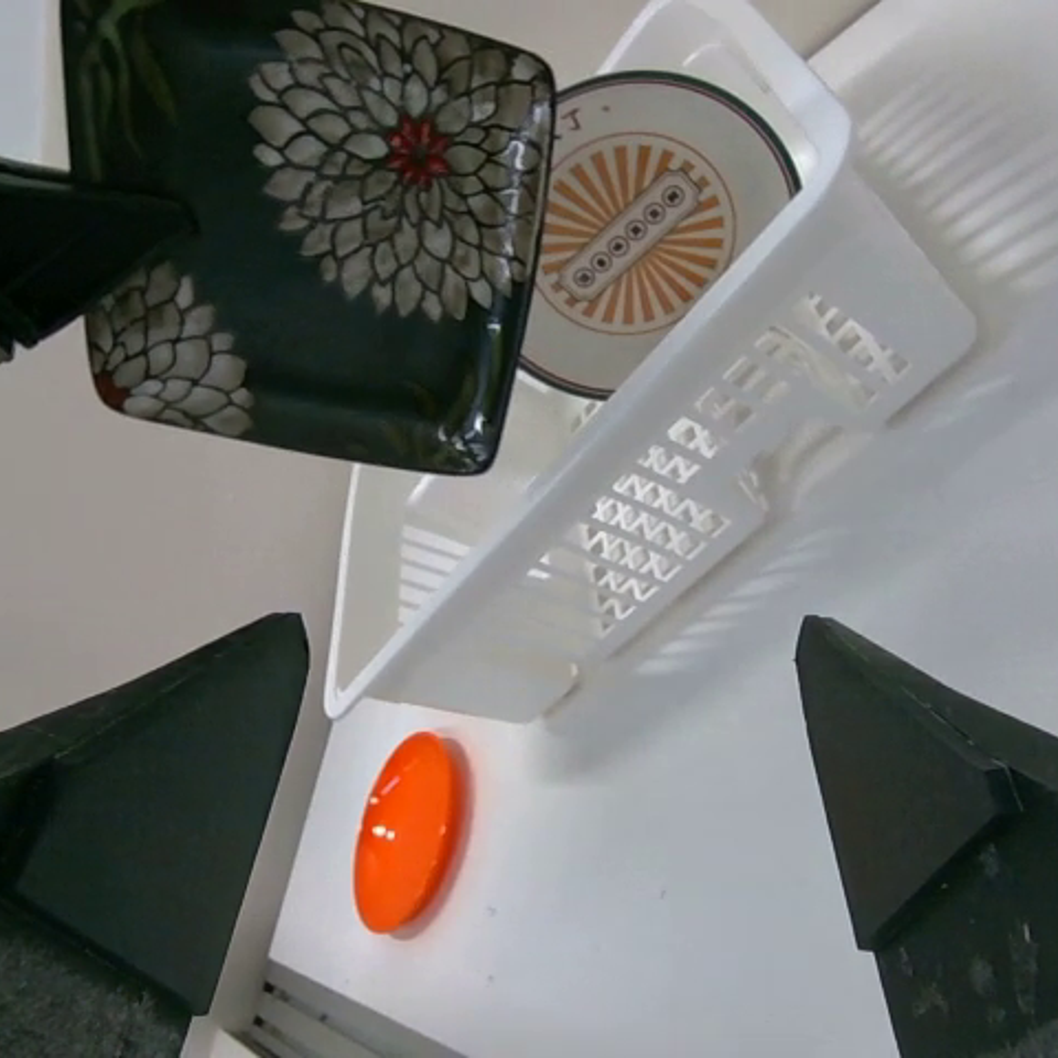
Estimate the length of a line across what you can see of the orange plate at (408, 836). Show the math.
Actual size ≈ 14.9 cm
Edge pixels: (386, 932), (431, 732)
Apparent size = √((431 − 386)² + (932 − 732)²) = 205 px
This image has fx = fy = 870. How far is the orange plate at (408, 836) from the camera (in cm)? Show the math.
Distance from the camera = focal length × actual size ÷ apparent size = 870 × 14.9 ÷ 205 = 63.2 cm
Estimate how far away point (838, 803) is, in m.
0.127
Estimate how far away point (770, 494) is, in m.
0.497
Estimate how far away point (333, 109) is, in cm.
34.7
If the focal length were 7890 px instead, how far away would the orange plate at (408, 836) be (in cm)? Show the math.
Distance from the camera = focal length × actual size ÷ apparent size = 7890 × 14.9 ÷ 205 = 573.5 cm
